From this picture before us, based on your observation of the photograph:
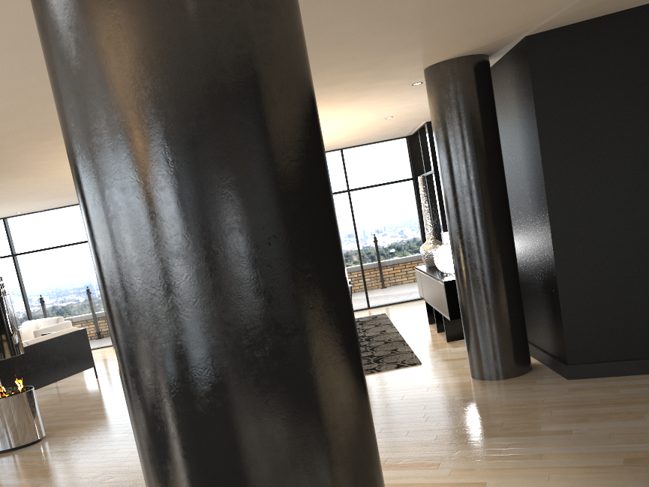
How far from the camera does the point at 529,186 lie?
5.69 metres

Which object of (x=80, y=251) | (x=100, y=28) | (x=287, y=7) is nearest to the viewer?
(x=100, y=28)

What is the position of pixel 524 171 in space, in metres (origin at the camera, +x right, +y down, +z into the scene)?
(1.71, -0.61, 5.77)

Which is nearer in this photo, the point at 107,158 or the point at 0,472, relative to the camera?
the point at 107,158

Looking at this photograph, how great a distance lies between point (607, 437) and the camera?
4.02 metres

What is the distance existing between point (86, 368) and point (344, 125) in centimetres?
491

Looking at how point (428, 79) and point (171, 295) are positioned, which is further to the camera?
point (428, 79)

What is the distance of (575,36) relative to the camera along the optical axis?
5136 mm

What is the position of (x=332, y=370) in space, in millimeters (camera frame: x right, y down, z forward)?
(26, 442, 2283)

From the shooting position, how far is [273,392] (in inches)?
84.8

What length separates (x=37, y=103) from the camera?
456 centimetres

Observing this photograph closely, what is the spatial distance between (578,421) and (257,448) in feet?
9.94

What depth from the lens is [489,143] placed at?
18.5ft

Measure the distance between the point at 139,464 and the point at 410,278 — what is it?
6.96 metres

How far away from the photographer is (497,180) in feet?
18.6

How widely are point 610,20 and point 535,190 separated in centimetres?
133

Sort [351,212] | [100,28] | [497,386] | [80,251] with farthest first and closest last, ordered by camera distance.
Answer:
1. [80,251]
2. [351,212]
3. [497,386]
4. [100,28]

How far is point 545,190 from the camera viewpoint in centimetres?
531

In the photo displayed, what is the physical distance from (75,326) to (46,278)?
105cm

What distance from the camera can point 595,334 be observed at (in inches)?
207

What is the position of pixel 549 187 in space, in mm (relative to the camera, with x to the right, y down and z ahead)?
(1774, -438, 5291)

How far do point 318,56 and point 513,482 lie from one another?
3.05 m

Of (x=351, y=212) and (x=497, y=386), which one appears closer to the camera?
(x=497, y=386)
